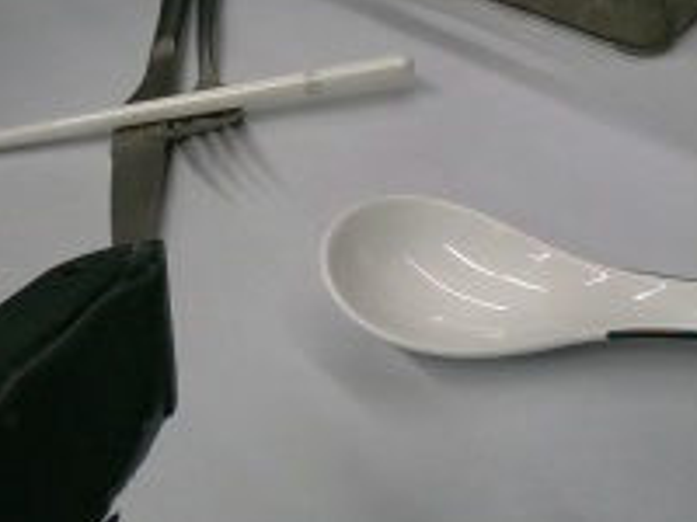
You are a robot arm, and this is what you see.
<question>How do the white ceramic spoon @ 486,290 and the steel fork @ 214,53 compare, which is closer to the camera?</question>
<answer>The white ceramic spoon.</answer>
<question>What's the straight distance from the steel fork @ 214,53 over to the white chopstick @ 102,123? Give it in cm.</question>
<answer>4.9 cm.</answer>
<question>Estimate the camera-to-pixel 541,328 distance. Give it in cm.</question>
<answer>16.5 cm.</answer>
